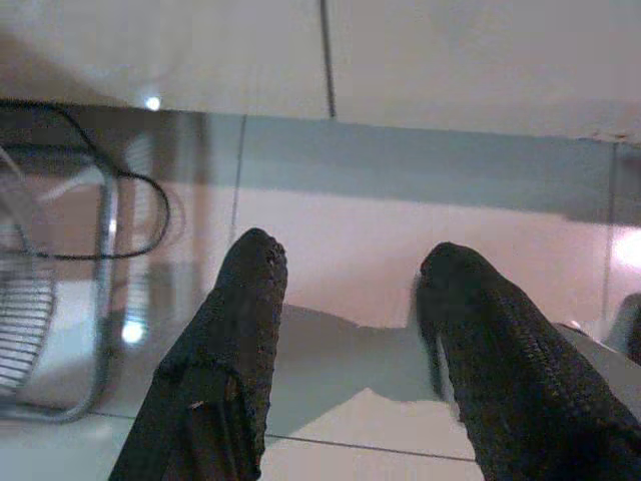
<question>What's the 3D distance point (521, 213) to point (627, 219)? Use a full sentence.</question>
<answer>The actual distance between point (521, 213) and point (627, 219) is close to 0.154 m.</answer>
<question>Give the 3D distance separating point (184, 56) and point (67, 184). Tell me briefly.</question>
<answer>distance from point (184, 56) to point (67, 184) is roughly 0.372 m</answer>
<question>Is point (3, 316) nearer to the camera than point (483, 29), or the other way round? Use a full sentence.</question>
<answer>The nearer to the camera, of point (483, 29) and point (3, 316), is point (483, 29).</answer>
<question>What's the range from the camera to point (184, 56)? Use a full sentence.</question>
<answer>Seen from the camera, point (184, 56) lies at a depth of 0.404 m.</answer>
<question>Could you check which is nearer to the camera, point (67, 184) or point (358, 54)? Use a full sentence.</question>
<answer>Of point (67, 184) and point (358, 54), the lower depth value goes to point (358, 54).</answer>
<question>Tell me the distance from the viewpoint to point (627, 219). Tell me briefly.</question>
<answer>The camera depth at point (627, 219) is 0.595 m.</answer>
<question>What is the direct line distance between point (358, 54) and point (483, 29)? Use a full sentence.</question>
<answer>Measured point to point, point (358, 54) and point (483, 29) are 0.107 m apart.</answer>
